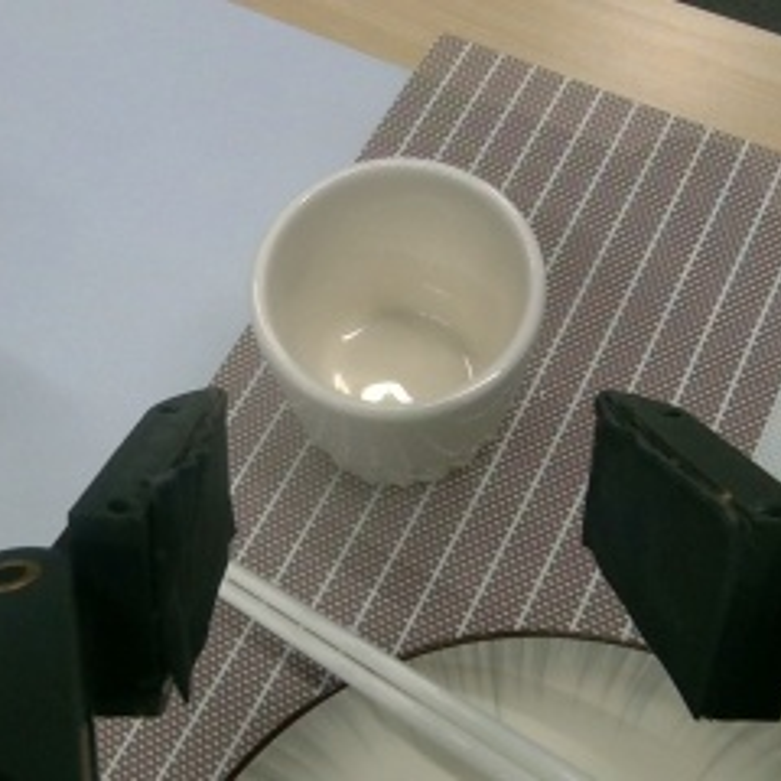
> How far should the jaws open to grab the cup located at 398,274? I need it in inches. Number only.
2.3
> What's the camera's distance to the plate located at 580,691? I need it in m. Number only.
0.167
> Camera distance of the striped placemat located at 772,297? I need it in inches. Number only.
8.5
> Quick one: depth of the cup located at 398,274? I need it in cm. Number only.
20.1
